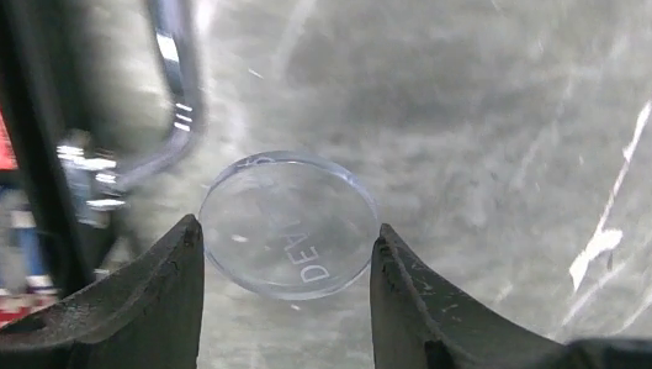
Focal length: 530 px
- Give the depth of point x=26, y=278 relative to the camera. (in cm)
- 17 cm
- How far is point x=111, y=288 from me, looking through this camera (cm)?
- 9 cm
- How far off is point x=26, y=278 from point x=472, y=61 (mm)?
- 168 mm
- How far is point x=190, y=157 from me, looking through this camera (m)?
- 0.20 m
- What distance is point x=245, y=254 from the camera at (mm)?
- 152 mm
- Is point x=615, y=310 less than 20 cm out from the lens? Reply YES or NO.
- NO
